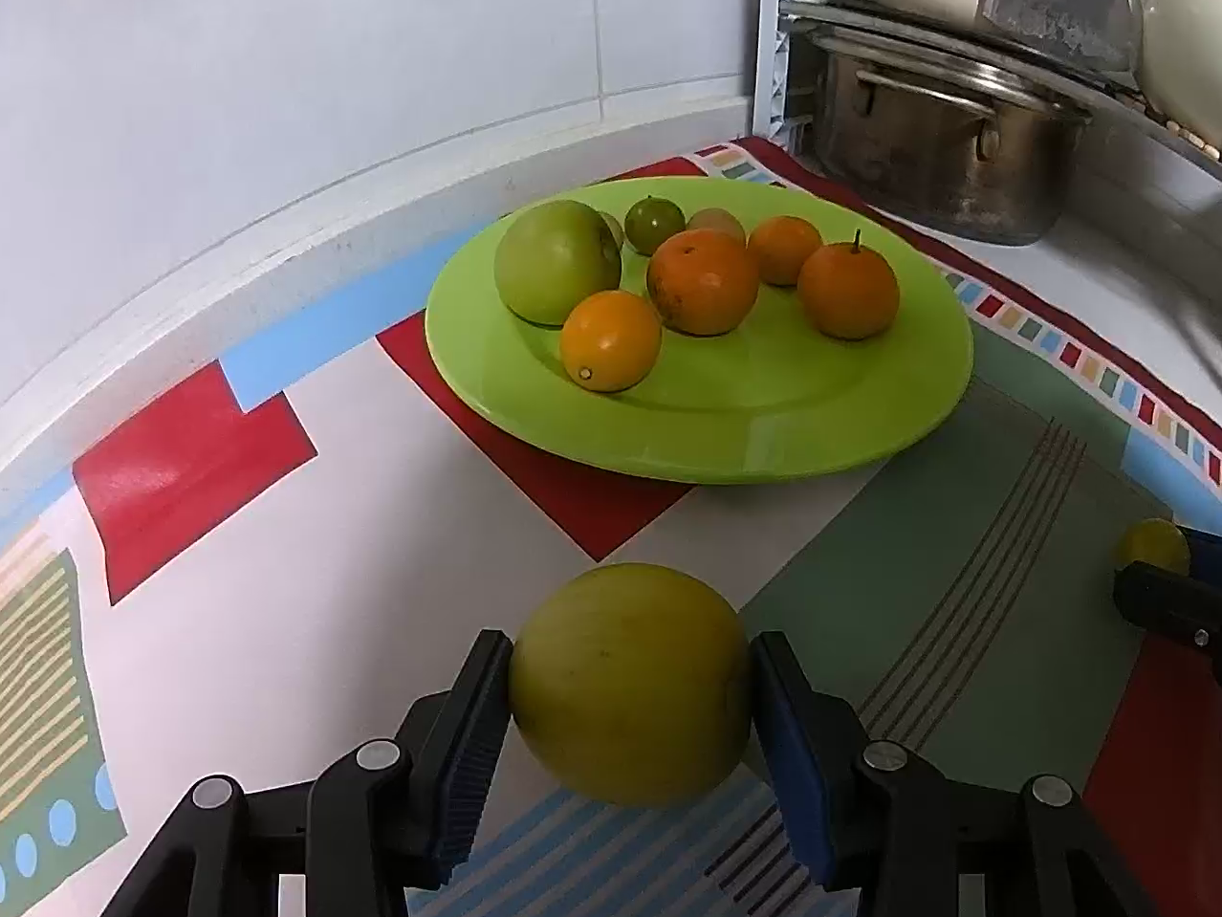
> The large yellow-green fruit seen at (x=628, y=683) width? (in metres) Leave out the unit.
0.044
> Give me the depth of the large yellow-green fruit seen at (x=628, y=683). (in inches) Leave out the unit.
3.6
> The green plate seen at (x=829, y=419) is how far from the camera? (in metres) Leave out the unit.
0.179
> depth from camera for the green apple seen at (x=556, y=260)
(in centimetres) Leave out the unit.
19.5
